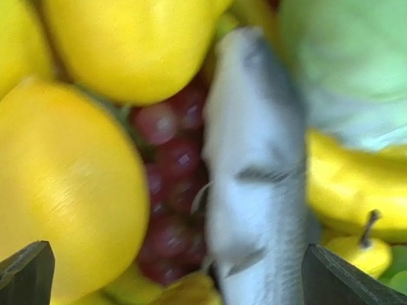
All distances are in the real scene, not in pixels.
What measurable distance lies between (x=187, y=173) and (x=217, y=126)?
3.0cm

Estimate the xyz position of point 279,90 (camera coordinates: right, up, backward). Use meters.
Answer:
(0.030, 0.024, -0.202)

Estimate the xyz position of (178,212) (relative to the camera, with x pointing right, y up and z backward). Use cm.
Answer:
(-1.2, -2.8, -23.0)

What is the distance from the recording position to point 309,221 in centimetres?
24.6

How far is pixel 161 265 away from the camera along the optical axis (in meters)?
0.23

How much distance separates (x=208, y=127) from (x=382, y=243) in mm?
108

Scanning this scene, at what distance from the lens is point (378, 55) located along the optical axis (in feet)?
0.63

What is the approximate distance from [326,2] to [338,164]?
0.09m

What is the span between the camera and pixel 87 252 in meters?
0.18

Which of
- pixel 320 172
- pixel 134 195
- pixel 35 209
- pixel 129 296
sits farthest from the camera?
pixel 320 172

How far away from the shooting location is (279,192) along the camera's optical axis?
0.20m

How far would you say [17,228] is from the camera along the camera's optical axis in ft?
0.56

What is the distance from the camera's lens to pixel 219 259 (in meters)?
0.20

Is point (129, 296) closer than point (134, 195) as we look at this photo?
No

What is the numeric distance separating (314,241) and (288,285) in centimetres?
3.5

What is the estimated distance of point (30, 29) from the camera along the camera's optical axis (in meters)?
0.19

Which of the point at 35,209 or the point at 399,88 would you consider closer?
the point at 35,209

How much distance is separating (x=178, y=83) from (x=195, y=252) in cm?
8.1

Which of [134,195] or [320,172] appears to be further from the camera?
[320,172]

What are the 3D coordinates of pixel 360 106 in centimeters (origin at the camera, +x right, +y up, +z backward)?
(6.2, 1.8, -20.5)

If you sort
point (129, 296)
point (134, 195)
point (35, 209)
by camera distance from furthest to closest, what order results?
point (129, 296)
point (134, 195)
point (35, 209)

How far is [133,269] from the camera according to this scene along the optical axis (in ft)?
0.75

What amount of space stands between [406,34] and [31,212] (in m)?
0.15
